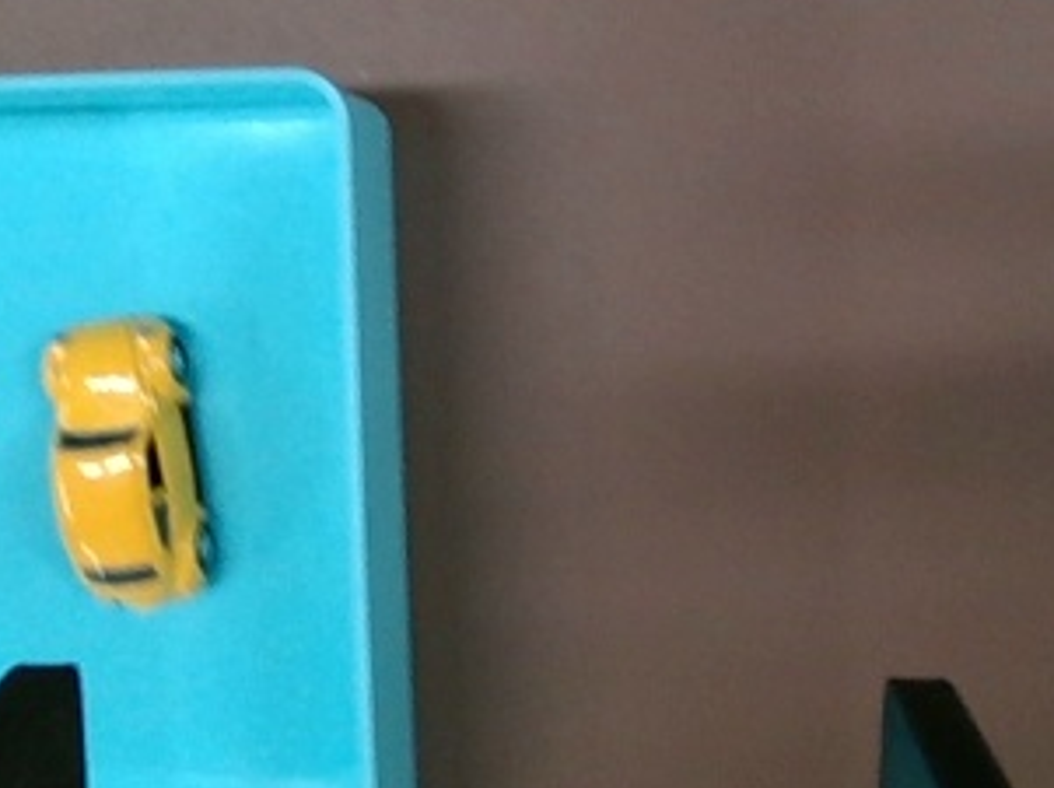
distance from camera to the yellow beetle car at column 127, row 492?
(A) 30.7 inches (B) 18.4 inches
(B) 18.4 inches
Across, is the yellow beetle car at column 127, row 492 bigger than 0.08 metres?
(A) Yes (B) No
(B) No
